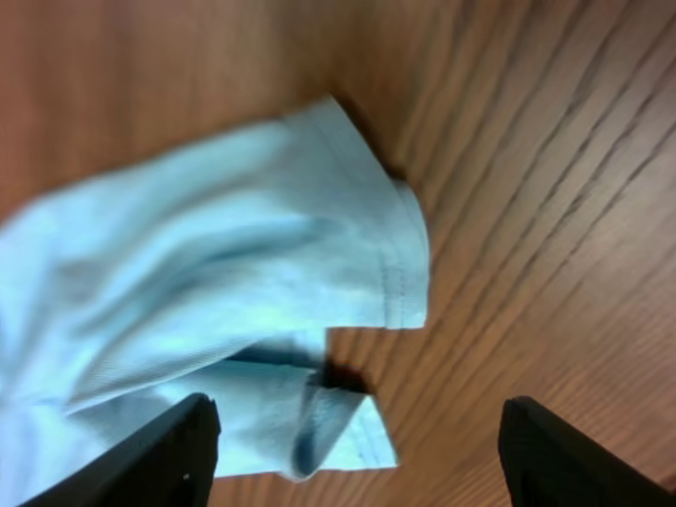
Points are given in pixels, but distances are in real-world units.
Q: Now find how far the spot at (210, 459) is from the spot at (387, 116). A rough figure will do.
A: 0.10 m
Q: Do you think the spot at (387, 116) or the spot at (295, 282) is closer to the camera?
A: the spot at (387, 116)
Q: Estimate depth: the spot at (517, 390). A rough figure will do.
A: 0.19 m
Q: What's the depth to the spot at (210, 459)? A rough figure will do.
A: 0.09 m
